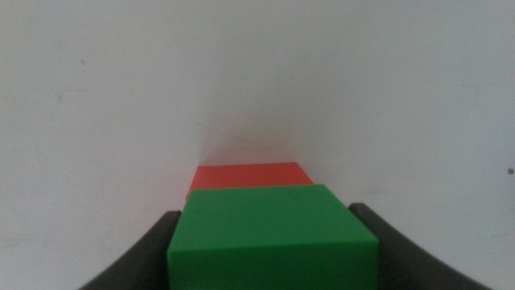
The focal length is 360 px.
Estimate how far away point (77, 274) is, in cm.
18.0
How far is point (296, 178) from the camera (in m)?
0.17
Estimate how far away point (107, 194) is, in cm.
17.5
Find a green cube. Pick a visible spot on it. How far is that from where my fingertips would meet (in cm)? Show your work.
Where the fingertips would meet: at (269, 240), depth: about 11.9 cm
Green cube: at (265, 238), depth: about 8.9 cm
Ahead = object depth - fingertip depth = 8.9 - 11.9 = -3.0 cm
Right of the fingertips: about -0.2 cm
Down from the fingertips: about -0.8 cm
Total distance = sqrt(ahead^2 + right^2 + down^2) = sqrt((-3.0)^2 + (-0.2)^2 + (-0.8)^2) = 3.1 cm
